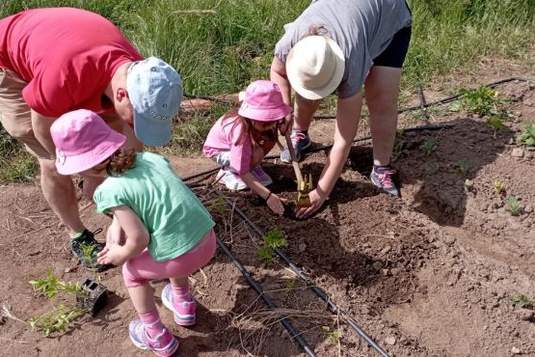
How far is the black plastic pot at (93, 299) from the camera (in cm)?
288.7
